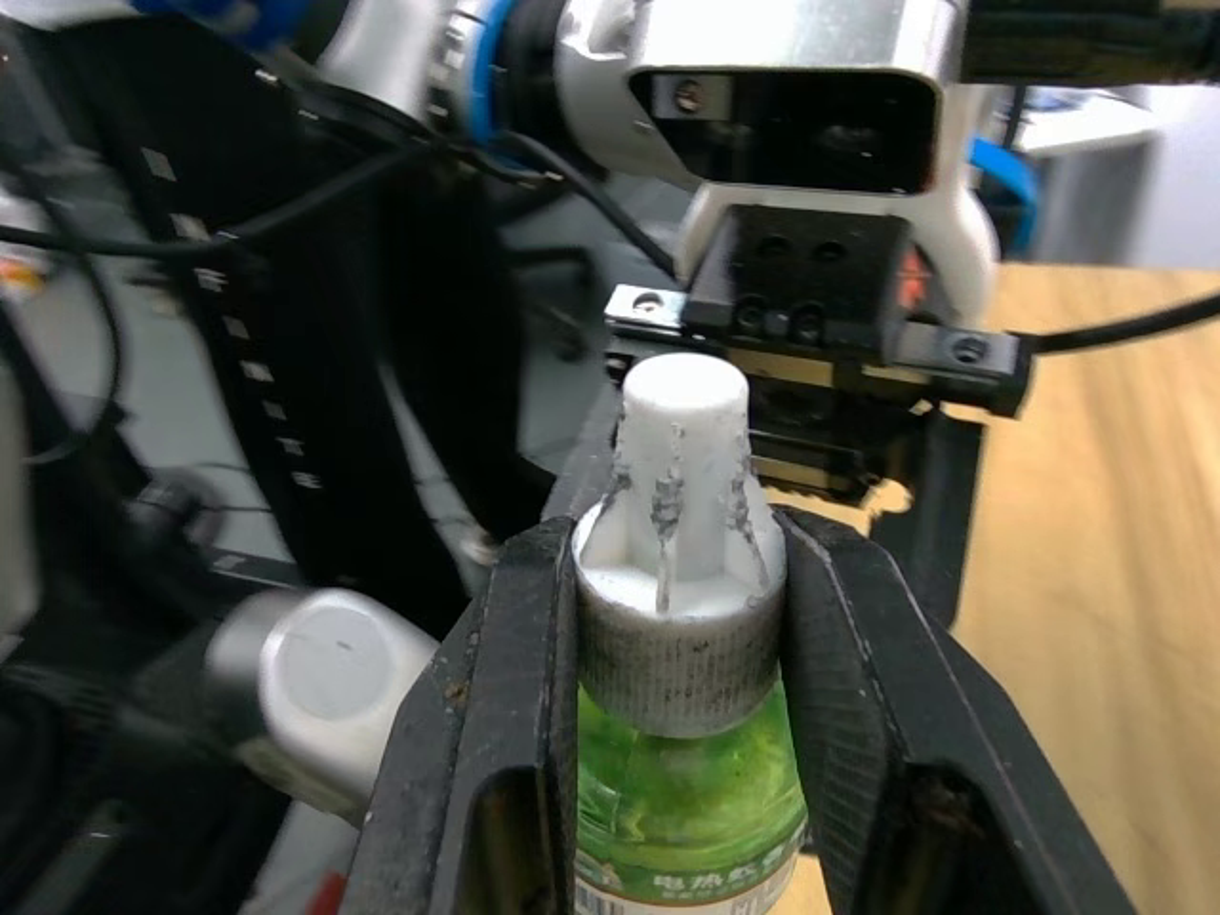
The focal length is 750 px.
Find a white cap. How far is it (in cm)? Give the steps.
Pixel: (679, 551)
Opposite edges: (680, 355), (680, 736)
Apparent span = 736 - 355 = 381 px
Actual span ≈ 4.5 cm
Distance from the camera = focal length · actual span / apparent span = 750 · 4.5 / 381 = 8.9 cm
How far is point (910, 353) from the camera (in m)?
0.134
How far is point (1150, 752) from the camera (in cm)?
27.1
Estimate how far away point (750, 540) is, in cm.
8.4
